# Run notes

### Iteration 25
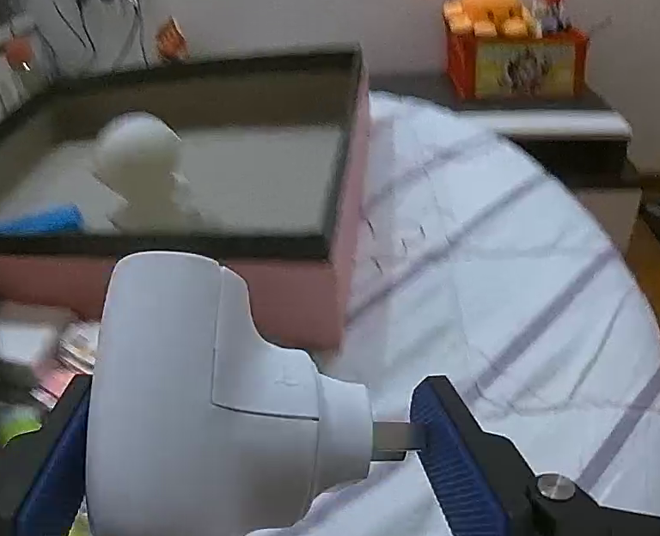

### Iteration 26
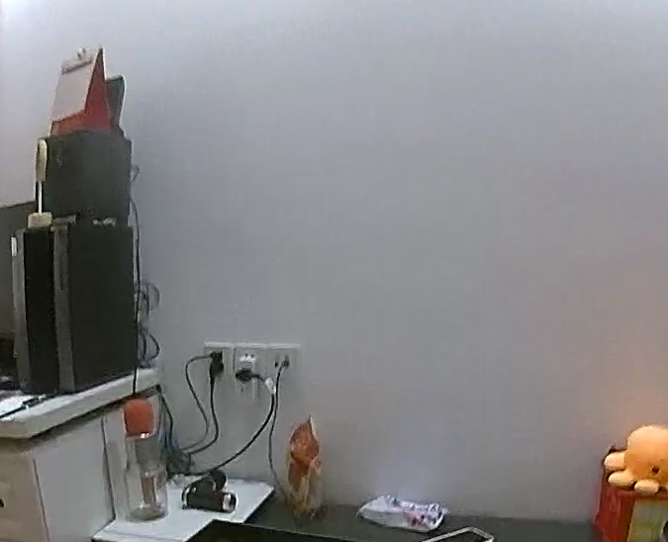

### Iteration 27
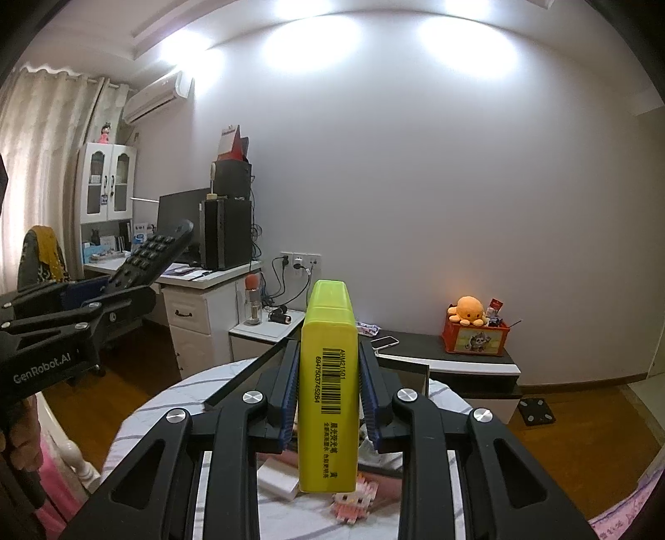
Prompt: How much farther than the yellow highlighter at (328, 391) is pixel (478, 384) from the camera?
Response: About 87.0 centimetres.

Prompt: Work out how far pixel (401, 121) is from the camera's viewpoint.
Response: Somewhere near 111.1 centimetres.

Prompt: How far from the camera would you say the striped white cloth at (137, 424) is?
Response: I'd estimate 25.9 centimetres.

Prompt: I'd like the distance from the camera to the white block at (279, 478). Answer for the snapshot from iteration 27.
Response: It's about 21.7 centimetres away.

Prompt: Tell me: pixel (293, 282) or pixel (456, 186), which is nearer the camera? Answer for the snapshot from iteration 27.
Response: Pixel (456, 186), by the look of it.

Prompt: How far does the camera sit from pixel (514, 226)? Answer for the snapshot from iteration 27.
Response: The depth is 107.8 centimetres.

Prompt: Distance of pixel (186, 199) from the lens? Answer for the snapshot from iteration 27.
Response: 137.1 centimetres, roughly.

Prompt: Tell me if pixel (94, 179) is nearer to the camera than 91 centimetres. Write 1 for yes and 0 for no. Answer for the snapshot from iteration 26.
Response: 0

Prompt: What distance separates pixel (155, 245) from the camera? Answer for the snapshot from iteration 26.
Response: About 150.1 centimetres.

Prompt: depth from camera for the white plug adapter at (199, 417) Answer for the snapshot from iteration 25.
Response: The depth is 8.1 centimetres.

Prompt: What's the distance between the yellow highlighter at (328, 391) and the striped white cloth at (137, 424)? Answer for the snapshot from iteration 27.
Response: Roughly 36.8 centimetres.

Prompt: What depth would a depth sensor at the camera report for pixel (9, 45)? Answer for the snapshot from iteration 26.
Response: Close to 164.4 centimetres.

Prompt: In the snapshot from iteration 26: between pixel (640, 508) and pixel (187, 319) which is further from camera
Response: I'd go with pixel (187, 319).

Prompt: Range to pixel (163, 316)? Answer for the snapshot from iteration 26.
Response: Estimated at 149.5 centimetres.

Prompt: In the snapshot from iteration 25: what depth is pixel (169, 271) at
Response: Its depth is about 8.9 centimetres.

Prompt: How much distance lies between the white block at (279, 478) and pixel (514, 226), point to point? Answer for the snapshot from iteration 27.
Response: Approximately 145.7 centimetres.

